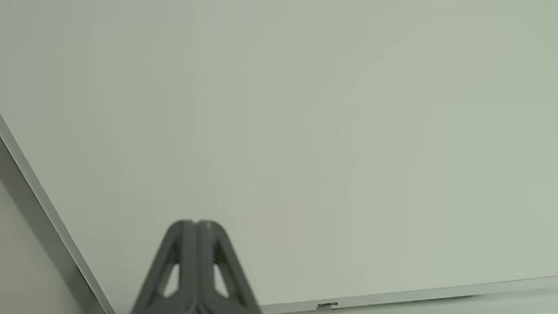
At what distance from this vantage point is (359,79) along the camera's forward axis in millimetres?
655

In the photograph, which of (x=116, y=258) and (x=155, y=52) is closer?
(x=155, y=52)

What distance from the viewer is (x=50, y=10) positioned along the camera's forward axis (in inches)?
23.18

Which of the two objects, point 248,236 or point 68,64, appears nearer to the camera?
point 68,64

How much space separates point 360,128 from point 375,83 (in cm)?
6.2

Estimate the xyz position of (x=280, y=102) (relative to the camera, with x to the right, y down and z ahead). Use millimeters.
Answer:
(2, -71, 664)

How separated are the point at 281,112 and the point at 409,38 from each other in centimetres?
17.2

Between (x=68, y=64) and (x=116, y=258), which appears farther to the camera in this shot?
(x=116, y=258)

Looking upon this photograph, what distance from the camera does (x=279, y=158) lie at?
0.702m

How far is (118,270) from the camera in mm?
781

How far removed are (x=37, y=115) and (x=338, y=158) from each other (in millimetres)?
434

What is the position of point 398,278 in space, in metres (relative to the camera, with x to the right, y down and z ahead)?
(0.198, 0.202, 0.812)

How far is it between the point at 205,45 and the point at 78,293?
578 millimetres

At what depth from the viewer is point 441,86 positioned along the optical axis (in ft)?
2.175

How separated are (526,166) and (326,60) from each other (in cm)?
31.6

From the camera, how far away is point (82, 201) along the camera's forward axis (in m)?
0.715

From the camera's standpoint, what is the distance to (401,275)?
2.658ft

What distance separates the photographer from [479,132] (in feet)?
2.275

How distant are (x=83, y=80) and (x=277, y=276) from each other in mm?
438

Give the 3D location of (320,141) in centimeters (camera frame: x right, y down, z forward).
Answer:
(5.6, -2.0, 69.2)

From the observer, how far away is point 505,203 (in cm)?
74.8
